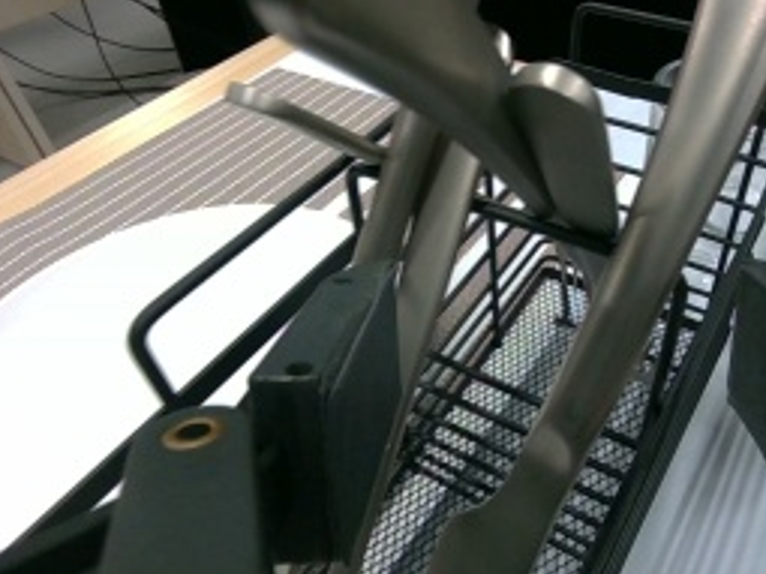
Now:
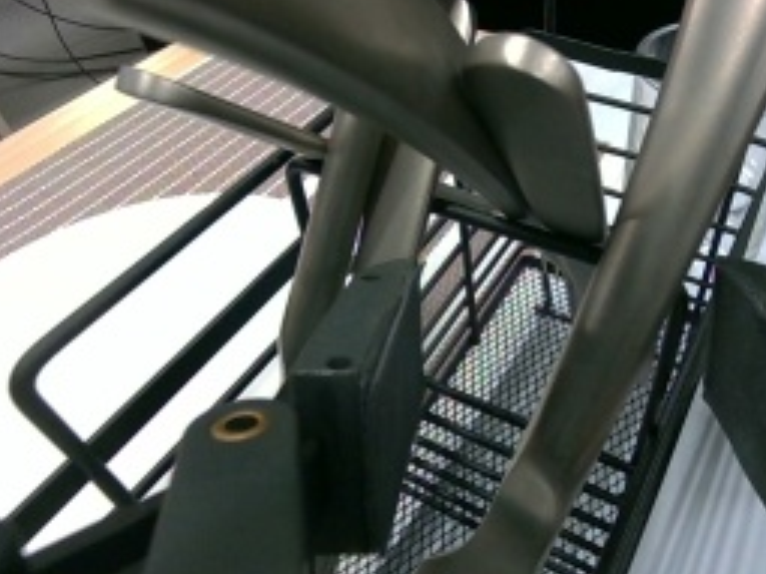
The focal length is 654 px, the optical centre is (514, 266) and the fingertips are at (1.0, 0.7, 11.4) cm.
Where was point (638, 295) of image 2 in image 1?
[644, 279]
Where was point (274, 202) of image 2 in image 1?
[313, 213]
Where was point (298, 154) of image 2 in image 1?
[358, 160]
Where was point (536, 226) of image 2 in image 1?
[559, 224]
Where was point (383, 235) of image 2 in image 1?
[430, 229]
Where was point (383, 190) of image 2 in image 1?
[430, 192]
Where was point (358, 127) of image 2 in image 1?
[415, 136]
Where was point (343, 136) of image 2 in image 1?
[401, 144]
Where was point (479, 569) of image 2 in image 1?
[501, 521]
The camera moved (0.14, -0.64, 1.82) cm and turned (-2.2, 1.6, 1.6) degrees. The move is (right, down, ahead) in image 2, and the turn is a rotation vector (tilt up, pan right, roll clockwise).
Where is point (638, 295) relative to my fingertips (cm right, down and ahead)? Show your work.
Same point in image 1: (644, 279)
Lens distortion: small
Without the rotation = (644, 279) rotated by (2.2, -1.6, -1.6) degrees = (625, 251)
Parallax in y = 251 - 295 = -44 px
Pixels from centre = 251 - 266 = -15 px
Depth = (focal length * move down - pixels from centre * move ahead) / parallax = (654 * (-0.64) - (-15) * 1.82) / (-44) = (-418.56 - (-27.3)) / (-44) = -391.26 / (-44) = 8.9 cm
Right of the camera = (x - centre x) * depth / focal length = (638 - 514) * 8.9 / 654 = 1.7 cm
Down from the camera = (y - centre y) * depth / focal length = (295 - 266) * 8.9 / 654 = 0.4 cm
From the fingertips = (right, down, depth) - fingertips = (1.7, 0.4, 8.9) - (1.0, 0.7, 11.4) = (0.7, -0.3, -2.5) cm
Between the fingers? maybe
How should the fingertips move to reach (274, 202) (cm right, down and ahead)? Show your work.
Same point in image 1: (313, 213)
Lens distortion: small
Without the rotation = (313, 213) rotated by (2.2, -1.6, -1.6) degrees = (290, 193)
Parallax in x = 290 - 274 = 16 px
Pixels from centre = 290 - 514 = -224 px
Depth = (focal length * move right - pixels from centre * move ahead) / parallax = (654 * 0.14 - (-224) * 1.82) / 16 = (91.56 - (-407.68)) / 16 = 499.24 / 16 = 31.2 cm
Right of the camera = (x - centre x) * depth / focal length = (274 - 514) * 31.2 / 654 = -11.4 cm
Down from the camera = (y - centre y) * depth / focal length = (202 - 266) * 31.2 / 654 = -3.1 cm
From the fingertips = (right, down, depth) - fingertips = (-11.4, -3.1, 31.2) - (1.0, 0.7, 11.4) = (-12.4, -3.8, 19.8) cm
Between the fingers? no
